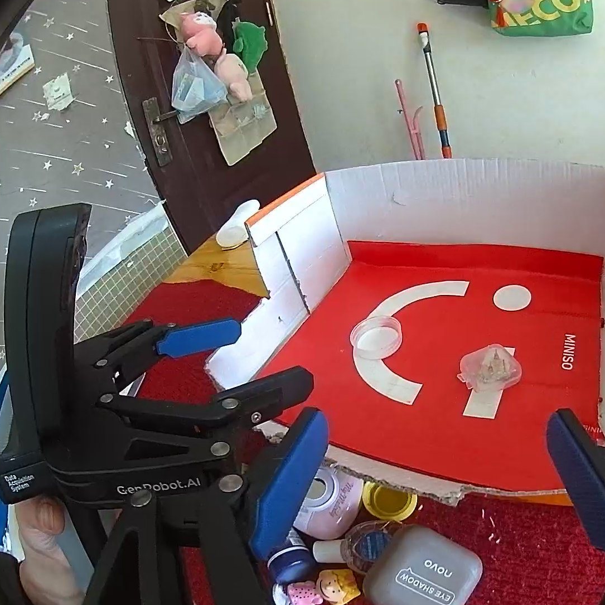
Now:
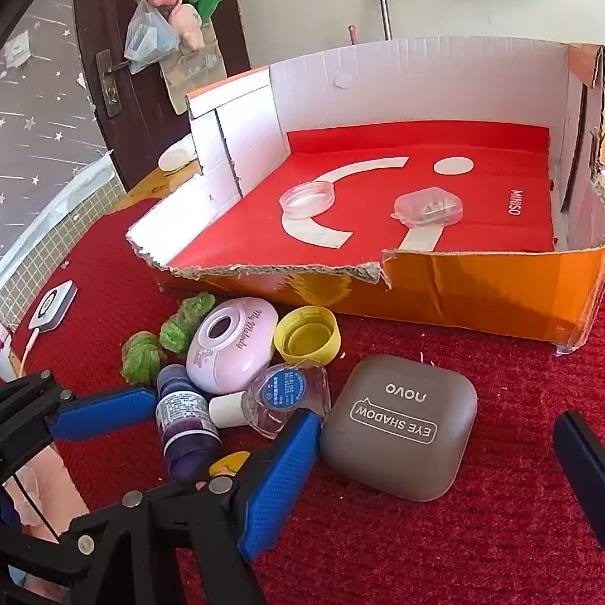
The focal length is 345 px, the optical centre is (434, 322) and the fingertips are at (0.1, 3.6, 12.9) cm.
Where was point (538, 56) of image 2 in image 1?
[594, 185]
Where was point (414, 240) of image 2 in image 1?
[477, 402]
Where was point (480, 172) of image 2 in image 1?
[537, 308]
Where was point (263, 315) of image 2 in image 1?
[353, 488]
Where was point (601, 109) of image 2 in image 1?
out of view
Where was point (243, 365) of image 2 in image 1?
[340, 524]
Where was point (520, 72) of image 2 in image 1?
[576, 201]
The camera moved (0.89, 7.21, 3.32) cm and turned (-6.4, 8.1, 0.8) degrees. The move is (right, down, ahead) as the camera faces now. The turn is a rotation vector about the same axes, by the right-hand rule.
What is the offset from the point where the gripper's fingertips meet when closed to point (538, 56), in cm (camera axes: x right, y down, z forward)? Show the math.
Same point in image 1: (594, 185)
Lens distortion: too large to triangulate
Depth ≈ 20.1 cm
Right of the camera ≈ 8.1 cm
Down from the camera ≈ -20.7 cm
Offset = (right, down, depth) - fingertips = (8.1, -20.7, 20.1) - (0.1, 3.6, 12.9) = (8.0, -24.3, 7.2) cm
If I closed now, would that point be between the fingertips? no
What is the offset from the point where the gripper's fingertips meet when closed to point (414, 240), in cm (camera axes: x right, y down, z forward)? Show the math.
Same point in image 1: (477, 402)
Lens distortion: small
Without the rotation = (477, 402) rotated by (6.4, -8.1, -0.8) degrees = (428, 361)
Disparity in y = 361 - 240 = 121 px
Pixels from centre = 361 - 322 = 39 px
Depth = (focal length · move down - pixels from centre · move ahead) / disparity = (345 · 7.21 - 39 · 3.32) / 121 = (2487.45 - 129.48) / 121 = 2357.97 / 121 = 19.5 cm
Right of the camera = (x - centre x) · depth / focal length = (414 - 434) · 19.5 / 345 = -1.1 cm
Down from the camera = (y - centre y) · depth / focal length = (240 - 322) · 19.5 / 345 = -4.6 cm
Offset = (right, down, depth) - fingertips = (-1.1, -4.6, 19.5) - (0.1, 3.6, 12.9) = (-1.2, -8.2, 6.6) cm
If I closed now, would that point be between the fingertips? no
